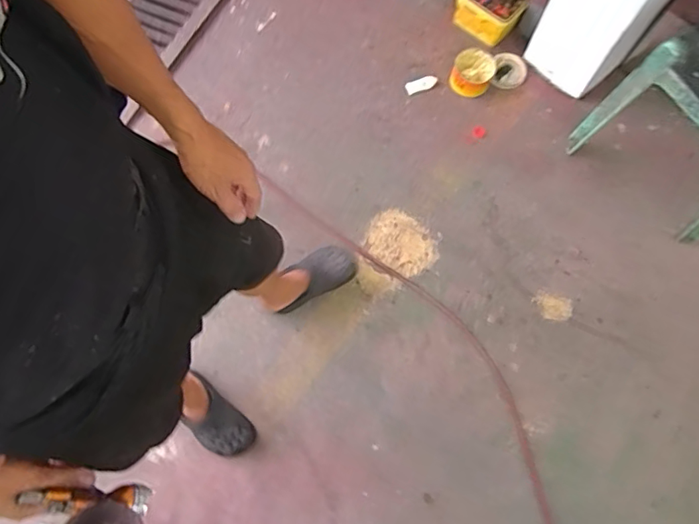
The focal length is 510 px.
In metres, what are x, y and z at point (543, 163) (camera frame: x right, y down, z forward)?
(0.586, -0.298, 1.531)

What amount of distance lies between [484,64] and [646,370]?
0.990 metres

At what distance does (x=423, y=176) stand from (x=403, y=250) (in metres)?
0.247

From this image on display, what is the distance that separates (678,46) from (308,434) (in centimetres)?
125.7

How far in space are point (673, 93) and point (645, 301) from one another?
22.42 inches

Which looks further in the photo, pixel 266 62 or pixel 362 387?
pixel 266 62

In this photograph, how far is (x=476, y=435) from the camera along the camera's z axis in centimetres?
129.4

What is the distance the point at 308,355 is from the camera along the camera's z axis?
1.340 meters

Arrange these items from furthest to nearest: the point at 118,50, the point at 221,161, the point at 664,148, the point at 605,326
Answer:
the point at 664,148, the point at 605,326, the point at 221,161, the point at 118,50

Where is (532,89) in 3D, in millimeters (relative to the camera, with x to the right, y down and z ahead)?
(580, -546, 1607)

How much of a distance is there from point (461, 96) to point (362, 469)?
1.133 metres

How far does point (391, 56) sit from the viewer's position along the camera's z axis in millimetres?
1686

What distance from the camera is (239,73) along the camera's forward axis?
1620mm

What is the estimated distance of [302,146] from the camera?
1.560 metres

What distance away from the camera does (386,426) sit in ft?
4.237

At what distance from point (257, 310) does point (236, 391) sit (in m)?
0.215

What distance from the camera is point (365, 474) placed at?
126.1 centimetres

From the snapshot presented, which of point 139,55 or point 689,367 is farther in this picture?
point 689,367

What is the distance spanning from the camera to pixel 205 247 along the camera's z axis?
2.088ft

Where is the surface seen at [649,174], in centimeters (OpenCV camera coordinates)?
(91.0, -26.4, 153.6)

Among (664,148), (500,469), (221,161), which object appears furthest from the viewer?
(664,148)

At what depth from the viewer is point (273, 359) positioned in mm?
1331

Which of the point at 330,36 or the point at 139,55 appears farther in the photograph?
the point at 330,36
